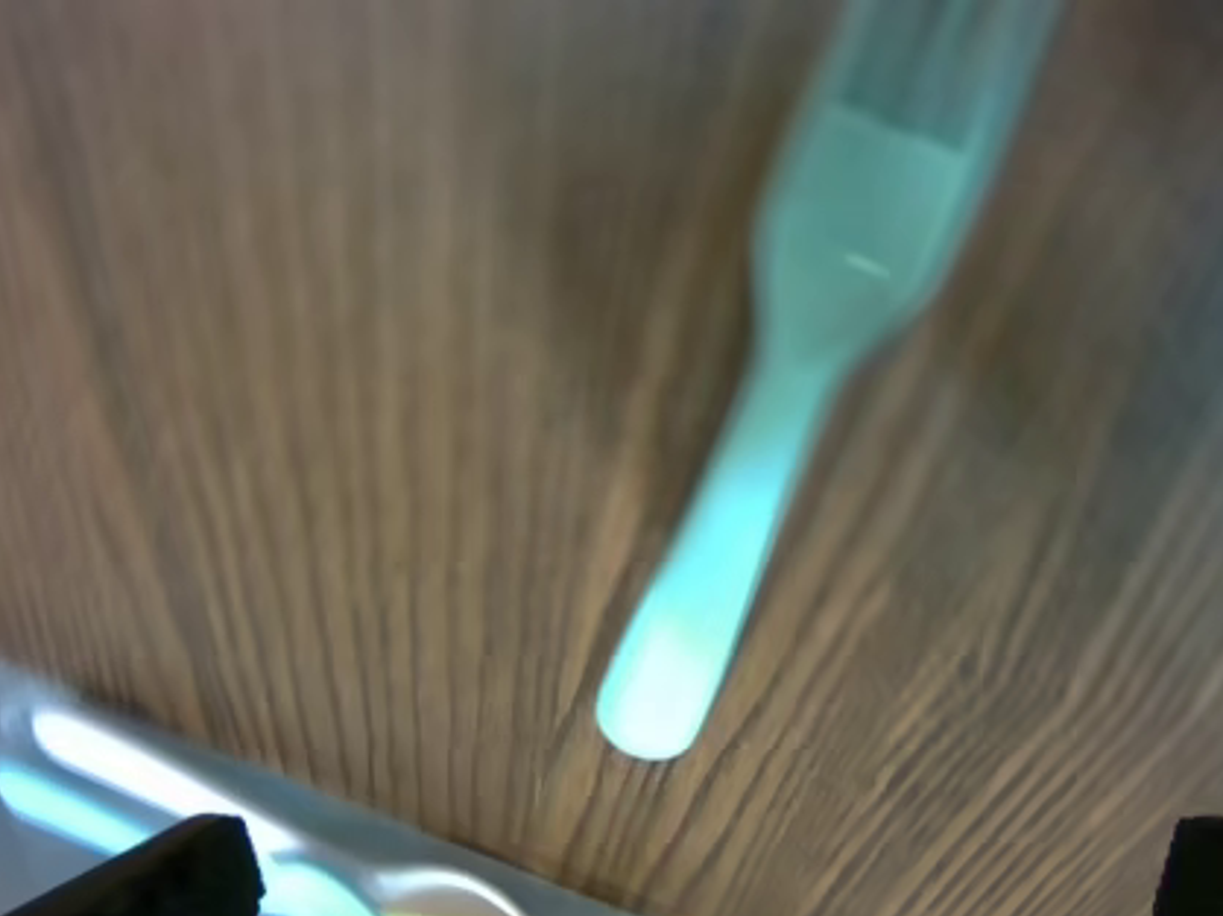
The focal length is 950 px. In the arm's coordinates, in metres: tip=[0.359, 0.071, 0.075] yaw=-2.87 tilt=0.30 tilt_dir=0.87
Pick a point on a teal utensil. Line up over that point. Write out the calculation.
Teal utensil: at (926, 74)
Going straight down, the gripper lands at: (817, 462)
Gap right in the picture ≈ 0.011 m
Gap up in the picture ≈ 0.061 m
Picture right, in the arm's axes = (cos(yaw), sin(yaw)) = (cos(-2.87), sin(-2.87)) = (-0.963, -0.268)
Picture up, in the arm's axes = (-sin(yaw), cos(yaw)) = (0.268, -0.963)
Move = gap right * picture right + gap up * picture up = 0.011 * (-0.963, -0.268) + 0.061 * (0.268, -0.963) = (0.006, -0.062) m
Target = tip + move = (0.359, 0.071) + (0.006, -0.062) = (0.365, 0.009) m
Length of the move = sqrt(0.006^2 + (-0.062)^2) = 0.062 m
Lined up before moving (within 0.02 m)? 0.062 >= 0.02, so no
